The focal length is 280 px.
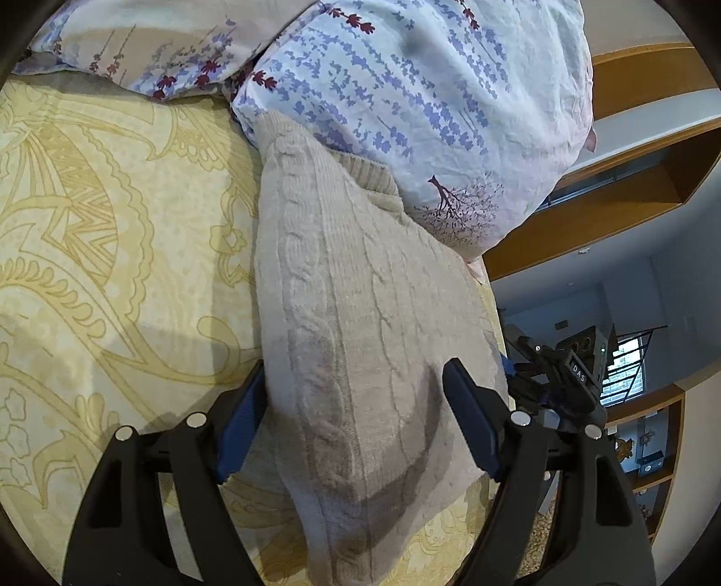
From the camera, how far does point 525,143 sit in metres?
0.194

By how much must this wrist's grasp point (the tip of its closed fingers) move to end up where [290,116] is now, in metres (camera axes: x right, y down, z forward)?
(-0.040, -0.141, 0.007)

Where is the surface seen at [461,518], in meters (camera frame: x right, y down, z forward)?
(0.104, 0.227, 0.198)

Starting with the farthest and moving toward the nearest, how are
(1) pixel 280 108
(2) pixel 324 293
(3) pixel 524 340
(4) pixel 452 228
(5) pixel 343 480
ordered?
(4) pixel 452 228 > (3) pixel 524 340 > (1) pixel 280 108 > (2) pixel 324 293 > (5) pixel 343 480

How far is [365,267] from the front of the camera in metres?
0.118

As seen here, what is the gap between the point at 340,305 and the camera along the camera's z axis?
0.101 m

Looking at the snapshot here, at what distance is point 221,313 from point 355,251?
2.53 inches

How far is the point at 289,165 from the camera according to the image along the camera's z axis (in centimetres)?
11.7

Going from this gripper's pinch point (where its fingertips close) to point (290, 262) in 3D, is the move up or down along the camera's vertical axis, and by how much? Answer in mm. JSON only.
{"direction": "up", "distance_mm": 47}

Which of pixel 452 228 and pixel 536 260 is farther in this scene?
pixel 536 260

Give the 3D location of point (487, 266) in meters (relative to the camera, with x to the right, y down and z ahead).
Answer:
(0.776, -0.169, 1.550)

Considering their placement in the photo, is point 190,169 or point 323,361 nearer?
point 323,361

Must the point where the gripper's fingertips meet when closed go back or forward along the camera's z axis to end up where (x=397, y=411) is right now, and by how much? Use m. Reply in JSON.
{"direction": "back", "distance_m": 0.030}

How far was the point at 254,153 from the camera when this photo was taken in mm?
148

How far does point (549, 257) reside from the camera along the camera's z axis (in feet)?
4.266

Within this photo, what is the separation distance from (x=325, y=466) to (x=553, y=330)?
408.7 centimetres

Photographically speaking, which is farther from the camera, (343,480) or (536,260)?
(536,260)

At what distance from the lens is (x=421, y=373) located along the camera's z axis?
0.392 feet

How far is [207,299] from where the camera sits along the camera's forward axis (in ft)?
0.348

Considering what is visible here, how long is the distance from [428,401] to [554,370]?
18.3 cm

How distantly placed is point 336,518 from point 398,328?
0.082m

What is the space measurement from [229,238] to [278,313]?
0.054 metres

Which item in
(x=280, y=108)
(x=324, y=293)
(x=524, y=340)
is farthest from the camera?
(x=524, y=340)

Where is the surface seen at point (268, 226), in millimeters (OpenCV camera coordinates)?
(-38, -29, 110)

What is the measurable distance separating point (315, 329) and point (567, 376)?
0.242m

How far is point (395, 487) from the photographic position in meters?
0.088

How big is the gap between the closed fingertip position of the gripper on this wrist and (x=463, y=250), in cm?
25.7
